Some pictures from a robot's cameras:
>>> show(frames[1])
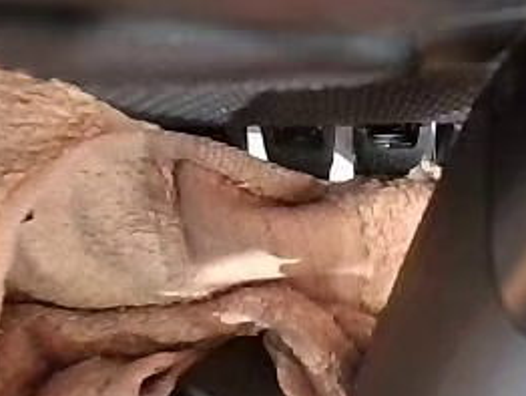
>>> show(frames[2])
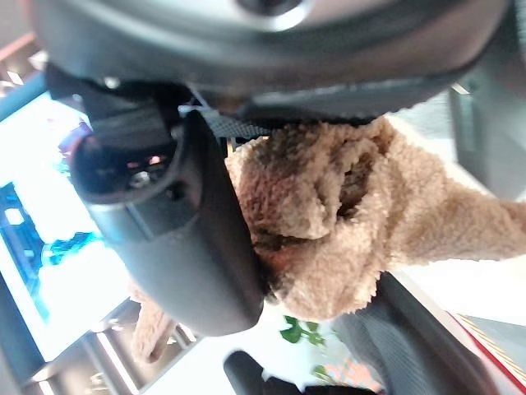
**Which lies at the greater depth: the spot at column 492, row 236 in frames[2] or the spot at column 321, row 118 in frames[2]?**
the spot at column 492, row 236 in frames[2]

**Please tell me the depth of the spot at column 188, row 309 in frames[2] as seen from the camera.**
0.079 metres

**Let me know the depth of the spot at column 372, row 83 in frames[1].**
0.076 metres

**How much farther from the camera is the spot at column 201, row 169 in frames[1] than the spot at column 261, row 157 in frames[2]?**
0.046 metres

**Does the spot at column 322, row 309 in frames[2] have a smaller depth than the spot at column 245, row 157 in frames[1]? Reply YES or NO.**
YES

